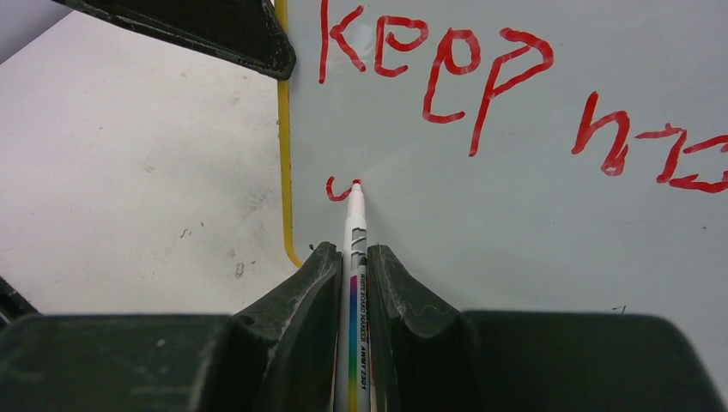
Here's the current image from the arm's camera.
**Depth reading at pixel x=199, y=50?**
5.9in

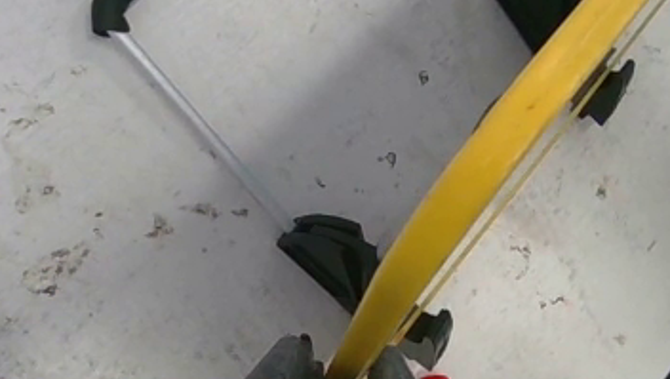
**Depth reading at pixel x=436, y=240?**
3.4in

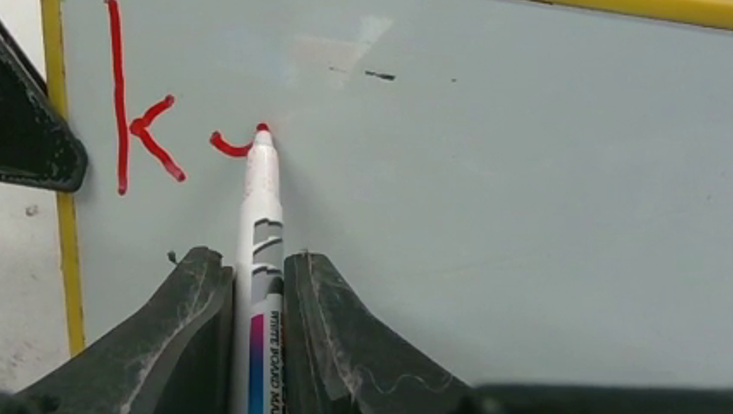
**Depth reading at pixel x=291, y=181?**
7.9in

